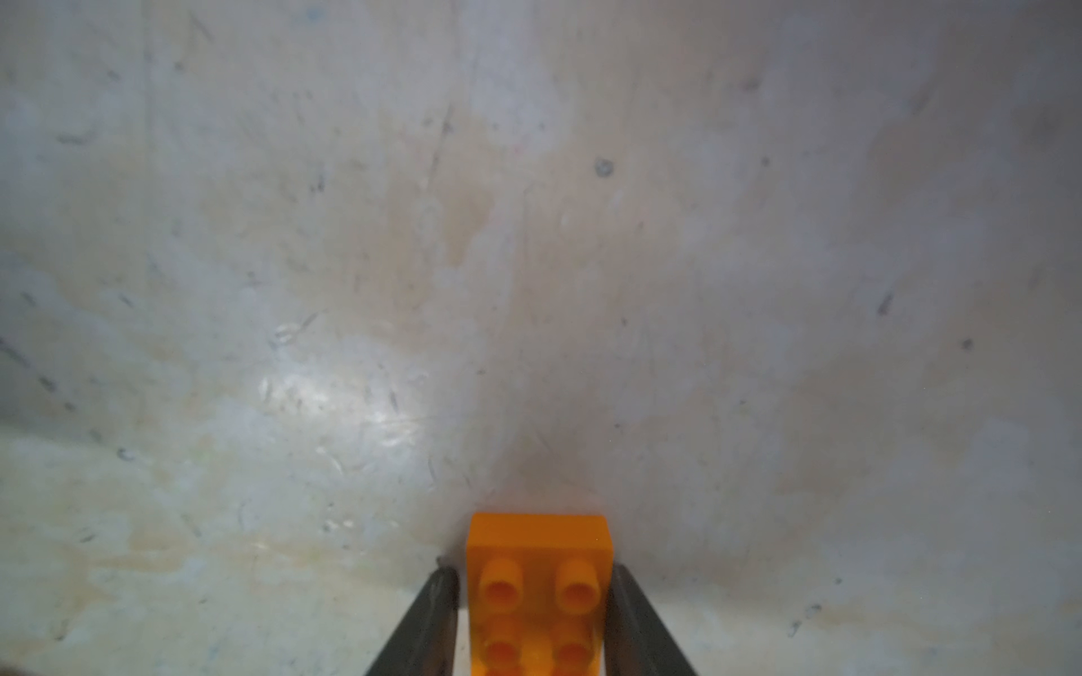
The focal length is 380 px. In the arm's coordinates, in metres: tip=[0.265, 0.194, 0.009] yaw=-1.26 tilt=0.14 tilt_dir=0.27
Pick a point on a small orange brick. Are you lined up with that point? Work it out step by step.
Small orange brick: pixel (539, 585)
Going straight down, the gripper lands at: (535, 575)
Gap right in the picture ≈ 0.001 m
Gap up in the picture ≈ 0.010 m (as if seen from straight overhead; perspective puts the point's pixel below the landing spot)
Picture right, in the arm's axes = (cos(yaw), sin(yaw)) = (cos(-1.26), sin(-1.26)) = (0.306, -0.952)
Picture up, in the arm's axes = (-sin(yaw), cos(yaw)) = (0.952, 0.306)
Move = gap right * picture right + gap up * picture up = 0.001 * (0.306, -0.952) + 0.010 * (0.952, 0.306) = (0.010, 0.002) m
Target = tip + move = (0.265, 0.194) + (0.010, 0.002) = (0.275, 0.196) m
Length of the move = sqrt(0.010^2 + 0.002^2) = 0.010 m
Lined up (within 0.02 m)? 0.010 < 0.02, so yes
